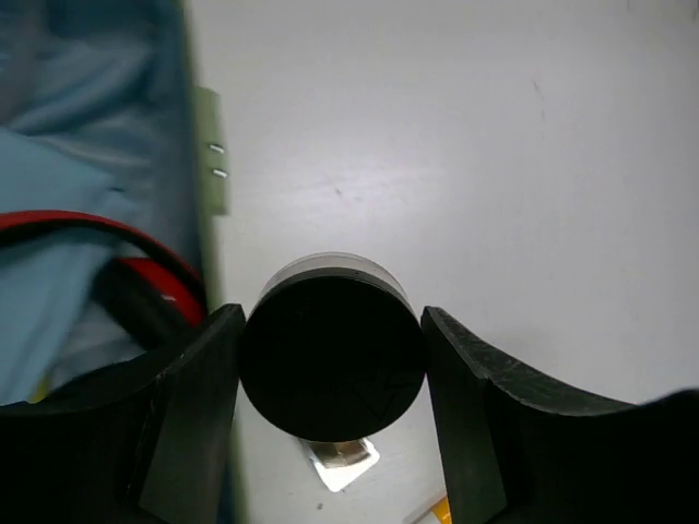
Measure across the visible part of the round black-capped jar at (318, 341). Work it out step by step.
True size ≈ 6.1 cm
Edge pixels: (253, 309), (418, 391)
Size in pixels = √((418 − 253)² + (391 − 309)²) = 184 px
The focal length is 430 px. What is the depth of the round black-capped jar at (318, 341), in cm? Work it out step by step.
Depth = focal length × true size ÷ size in pixels = 430 × 6.1 ÷ 184 = 14.3 cm
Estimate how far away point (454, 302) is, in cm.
41.3
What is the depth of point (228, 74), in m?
0.366
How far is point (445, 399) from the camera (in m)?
0.118
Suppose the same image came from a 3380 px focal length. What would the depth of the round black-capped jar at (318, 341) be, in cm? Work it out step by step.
Depth = focal length × true size ÷ size in pixels = 3380 × 6.1 ÷ 184 = 112.1 cm
